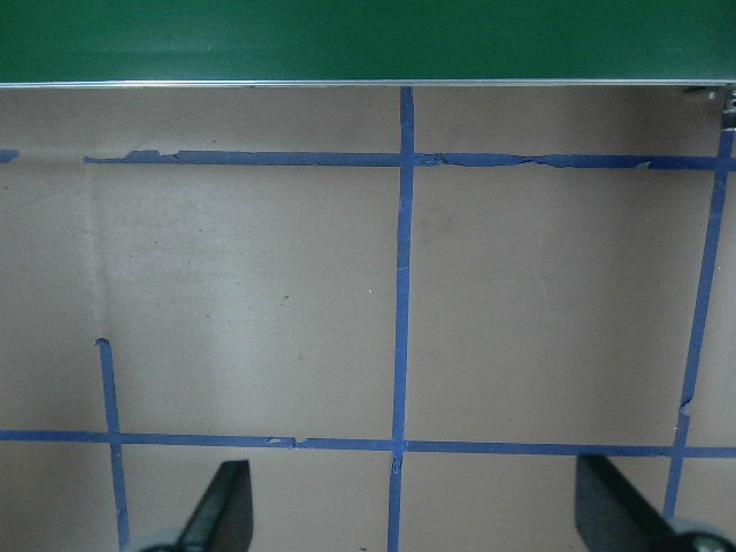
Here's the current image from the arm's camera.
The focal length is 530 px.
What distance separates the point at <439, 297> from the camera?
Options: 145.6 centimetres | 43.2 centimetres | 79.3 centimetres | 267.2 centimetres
43.2 centimetres
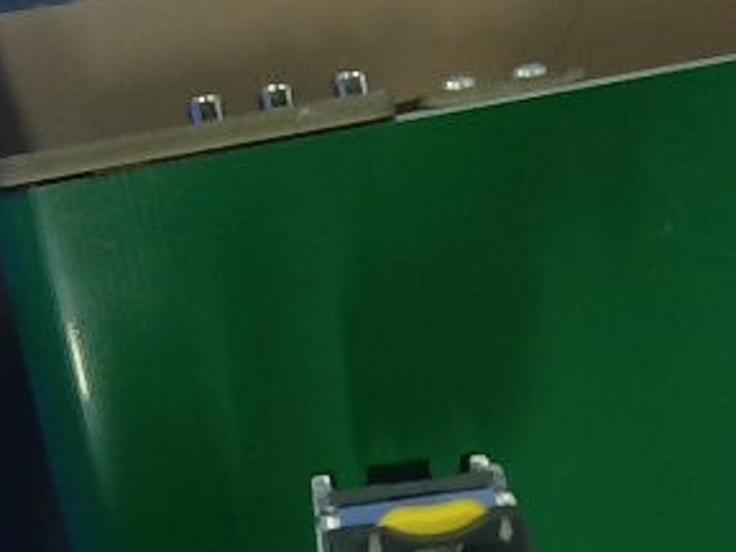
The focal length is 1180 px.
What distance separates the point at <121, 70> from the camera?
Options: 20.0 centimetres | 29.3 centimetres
29.3 centimetres
